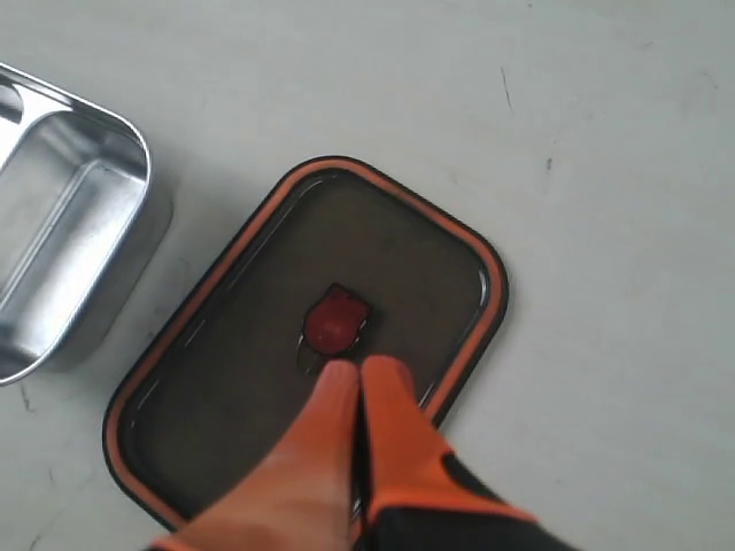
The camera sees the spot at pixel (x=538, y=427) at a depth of 31 centimetres.
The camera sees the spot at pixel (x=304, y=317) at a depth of 32 centimetres.
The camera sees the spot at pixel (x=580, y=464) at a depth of 30 centimetres.
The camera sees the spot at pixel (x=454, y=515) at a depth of 7 centimetres.
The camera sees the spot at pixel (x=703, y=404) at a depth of 31 centimetres.
